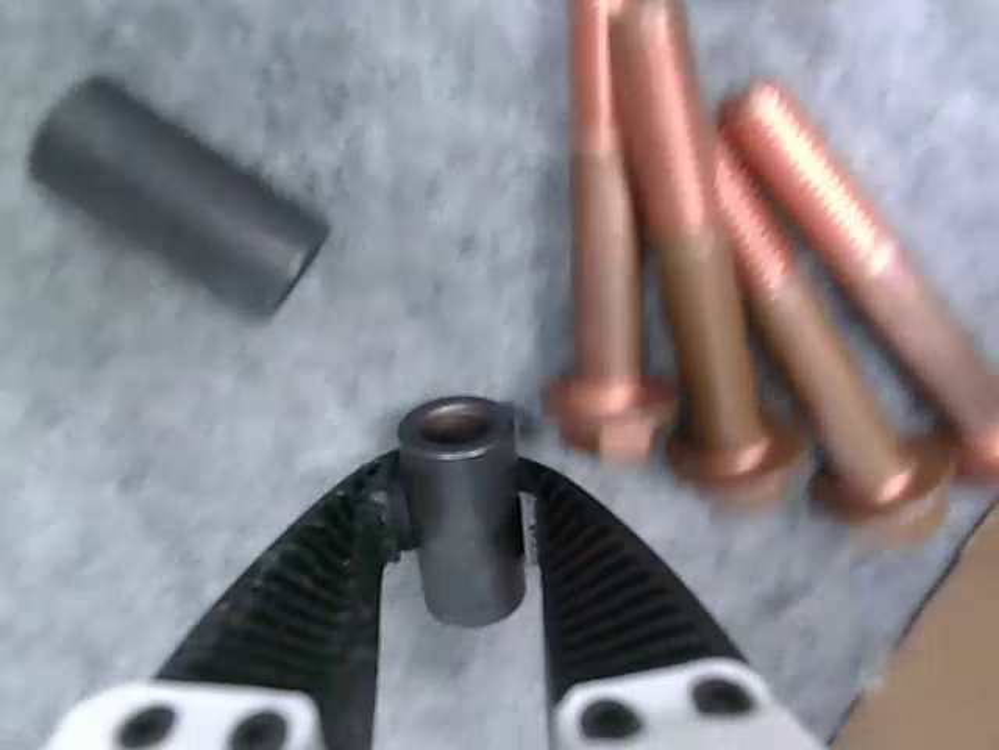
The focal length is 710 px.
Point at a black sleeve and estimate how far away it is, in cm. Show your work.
Position in the image: (462, 539)
Endpoints: (453, 397), (471, 627)
Span in the image = √((471 - 453)² + (627 - 397)²) = 231 px
Actual span ≈ 4.0 cm
Distance from the camera = focal length · actual span / span in the image = 710 · 4.0 / 231 = 12.3 cm
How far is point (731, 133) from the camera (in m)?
0.10
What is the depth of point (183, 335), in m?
0.11
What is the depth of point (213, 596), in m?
0.14
